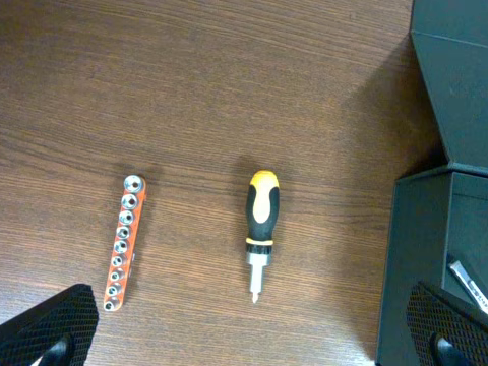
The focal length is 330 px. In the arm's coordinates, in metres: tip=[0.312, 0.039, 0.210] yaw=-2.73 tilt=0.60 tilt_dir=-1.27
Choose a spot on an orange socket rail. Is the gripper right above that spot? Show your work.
Orange socket rail: pixel (134, 196)
Spot straight below the gripper: (234, 251)
Gap right in the picture ≈ -0.090 m
Gap up in the picture ≈ 0.049 m
Picture right, in the arm's axes = (cos(yaw), sin(yaw)) = (cos(-2.73), sin(-2.73)) = (-0.916, -0.400)
Picture up, in the arm's axes = (-sin(yaw), cos(yaw)) = (0.400, -0.916)
Move = gap right × picture right + gap up × picture up = -0.090 × (-0.916, -0.400) + 0.049 × (0.400, -0.916) = (0.102, -0.009) m
Target = tip + move = (0.312, 0.039) + (0.102, -0.009) = (0.414, 0.030) m
Distance to move = √(0.102² + (-0.009)²) = 0.102 m
Lined up (within 0.02 m)? 0.102 ≥ 0.02, so no
